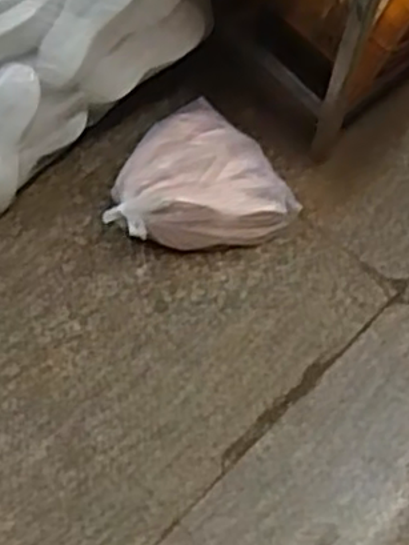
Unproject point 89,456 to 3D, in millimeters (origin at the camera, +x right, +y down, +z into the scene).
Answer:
(-181, 287, 1381)

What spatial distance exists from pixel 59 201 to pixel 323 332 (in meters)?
0.567

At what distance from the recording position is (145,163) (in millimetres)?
1636

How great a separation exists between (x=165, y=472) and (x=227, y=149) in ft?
2.088

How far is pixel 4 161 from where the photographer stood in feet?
5.256

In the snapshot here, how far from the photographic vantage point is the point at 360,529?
1.363 metres

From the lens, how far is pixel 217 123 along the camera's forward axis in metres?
1.720

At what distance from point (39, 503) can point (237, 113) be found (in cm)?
90.3

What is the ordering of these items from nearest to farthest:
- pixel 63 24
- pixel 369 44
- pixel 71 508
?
1. pixel 71 508
2. pixel 63 24
3. pixel 369 44

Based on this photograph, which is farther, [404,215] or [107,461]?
[404,215]

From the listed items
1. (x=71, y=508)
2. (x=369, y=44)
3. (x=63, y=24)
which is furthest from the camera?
(x=369, y=44)

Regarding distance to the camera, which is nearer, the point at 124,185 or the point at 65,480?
the point at 65,480

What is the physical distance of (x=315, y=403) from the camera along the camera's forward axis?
1476 mm

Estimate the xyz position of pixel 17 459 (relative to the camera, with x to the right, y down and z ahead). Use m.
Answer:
(-0.293, 0.290, 1.373)

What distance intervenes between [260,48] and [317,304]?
0.557 metres

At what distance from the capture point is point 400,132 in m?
1.845

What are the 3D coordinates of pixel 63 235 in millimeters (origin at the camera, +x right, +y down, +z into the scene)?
(-270, -72, 1630)

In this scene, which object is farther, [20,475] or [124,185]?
[124,185]

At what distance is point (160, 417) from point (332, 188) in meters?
0.637

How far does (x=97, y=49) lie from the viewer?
155.3 centimetres

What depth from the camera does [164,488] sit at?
4.465ft

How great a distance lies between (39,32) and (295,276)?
25.70 inches

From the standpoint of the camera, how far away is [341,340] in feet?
5.077
